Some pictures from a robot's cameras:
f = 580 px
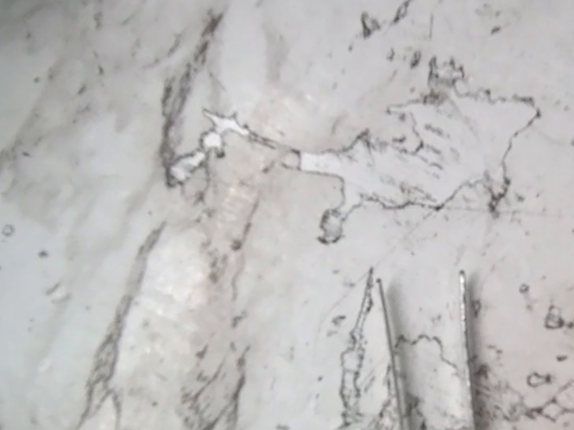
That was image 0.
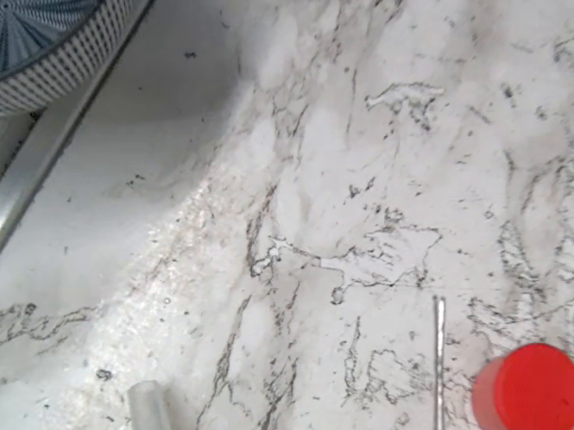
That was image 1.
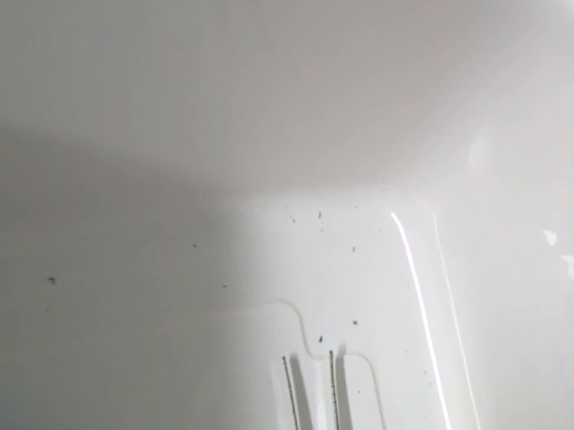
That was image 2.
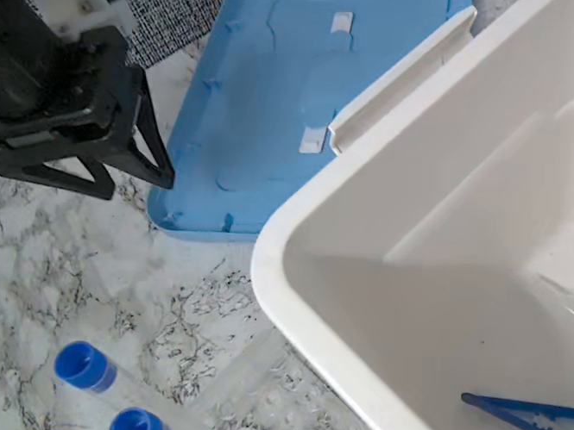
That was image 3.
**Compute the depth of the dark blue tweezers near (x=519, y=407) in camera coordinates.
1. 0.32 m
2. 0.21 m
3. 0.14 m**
1

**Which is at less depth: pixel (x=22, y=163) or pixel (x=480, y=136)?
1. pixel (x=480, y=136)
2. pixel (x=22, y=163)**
1

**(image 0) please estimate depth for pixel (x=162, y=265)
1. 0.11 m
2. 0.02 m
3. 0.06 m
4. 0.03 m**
1

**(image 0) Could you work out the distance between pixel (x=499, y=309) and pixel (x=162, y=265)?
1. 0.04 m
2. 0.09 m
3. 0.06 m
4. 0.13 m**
3

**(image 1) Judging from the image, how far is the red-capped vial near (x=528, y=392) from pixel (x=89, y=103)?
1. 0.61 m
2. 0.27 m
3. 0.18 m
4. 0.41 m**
3

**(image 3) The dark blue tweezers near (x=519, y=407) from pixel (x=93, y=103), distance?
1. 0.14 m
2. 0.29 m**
2

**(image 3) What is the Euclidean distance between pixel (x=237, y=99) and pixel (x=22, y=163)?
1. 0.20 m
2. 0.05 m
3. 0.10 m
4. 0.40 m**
1

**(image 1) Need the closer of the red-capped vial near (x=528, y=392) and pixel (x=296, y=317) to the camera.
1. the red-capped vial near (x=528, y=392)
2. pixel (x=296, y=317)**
1

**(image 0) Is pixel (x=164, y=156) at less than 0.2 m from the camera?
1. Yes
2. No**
1

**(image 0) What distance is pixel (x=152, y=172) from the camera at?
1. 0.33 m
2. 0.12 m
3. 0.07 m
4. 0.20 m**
2

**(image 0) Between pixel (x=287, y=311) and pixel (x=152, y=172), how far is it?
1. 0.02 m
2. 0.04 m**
2

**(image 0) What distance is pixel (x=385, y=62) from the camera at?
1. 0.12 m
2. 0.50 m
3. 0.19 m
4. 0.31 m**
1

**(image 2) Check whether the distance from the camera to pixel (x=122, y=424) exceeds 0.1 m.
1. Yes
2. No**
1

